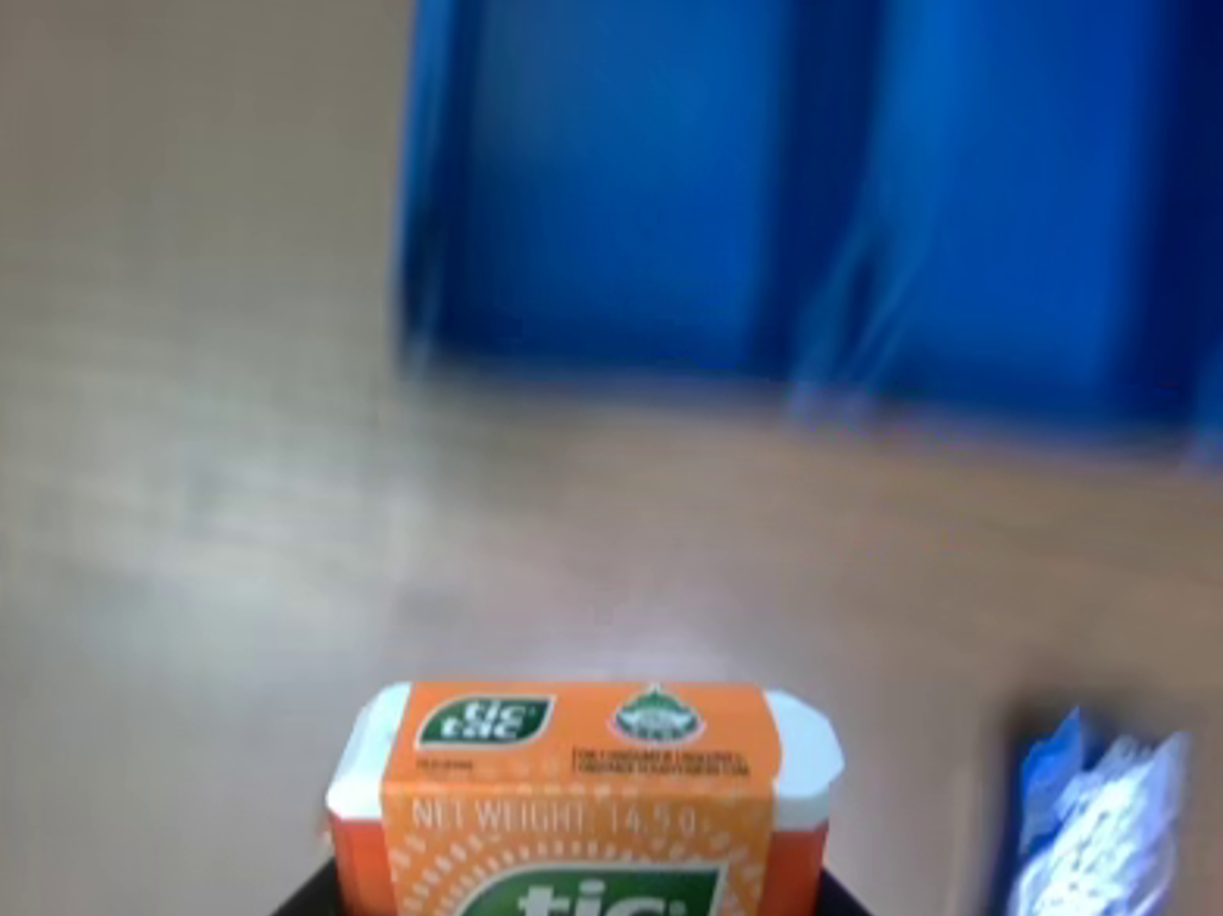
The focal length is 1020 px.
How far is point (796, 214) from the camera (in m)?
0.275
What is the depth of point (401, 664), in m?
0.271
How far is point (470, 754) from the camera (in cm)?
7.2
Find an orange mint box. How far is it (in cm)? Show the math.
Pixel: (583, 823)
Endpoints: (345, 894), (814, 894)
Apparent size = 814 - 345 = 469 px
Actual size ≈ 3.4 cm
Distance = focal length × actual size / apparent size = 1020 × 3.4 / 469 = 7.4 cm
